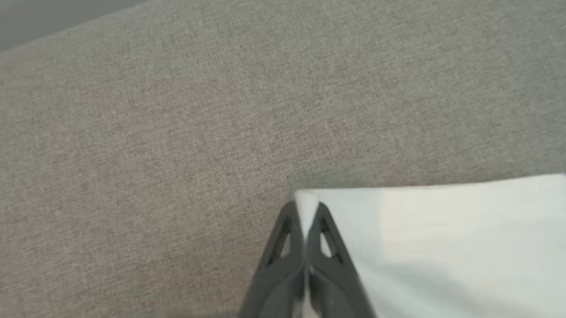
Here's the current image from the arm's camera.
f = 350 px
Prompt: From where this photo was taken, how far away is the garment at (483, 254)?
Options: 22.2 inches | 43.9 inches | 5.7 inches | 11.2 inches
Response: 5.7 inches

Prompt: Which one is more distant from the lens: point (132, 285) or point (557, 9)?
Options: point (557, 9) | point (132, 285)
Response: point (557, 9)

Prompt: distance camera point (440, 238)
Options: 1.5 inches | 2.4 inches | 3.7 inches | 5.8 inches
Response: 5.8 inches

